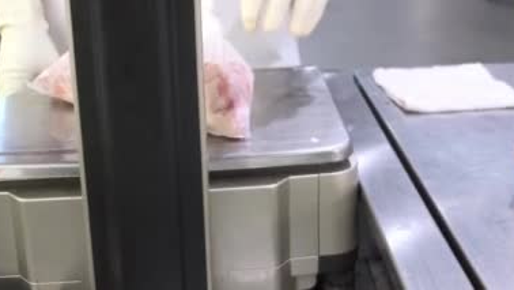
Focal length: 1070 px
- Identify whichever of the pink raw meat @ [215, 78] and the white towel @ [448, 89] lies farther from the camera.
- The white towel, I'd say.
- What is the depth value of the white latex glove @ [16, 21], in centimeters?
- Roughly 127.3 cm from the viewpoint.
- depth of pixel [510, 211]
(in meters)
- Roughly 0.966 m from the viewpoint.
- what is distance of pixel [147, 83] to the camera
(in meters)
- Close to 0.814 m.
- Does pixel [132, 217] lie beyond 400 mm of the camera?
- yes
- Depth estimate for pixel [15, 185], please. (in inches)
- Maybe 37.7 in.
